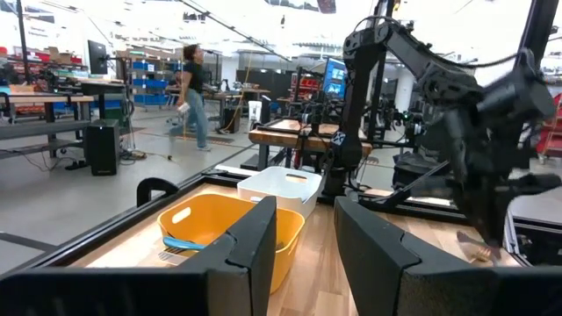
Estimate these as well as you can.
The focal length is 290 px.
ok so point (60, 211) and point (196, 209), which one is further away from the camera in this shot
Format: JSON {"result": "point (60, 211)"}
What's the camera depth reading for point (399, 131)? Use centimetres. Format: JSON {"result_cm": 215.4}
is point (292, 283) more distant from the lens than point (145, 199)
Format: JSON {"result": false}
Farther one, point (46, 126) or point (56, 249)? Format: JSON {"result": "point (46, 126)"}
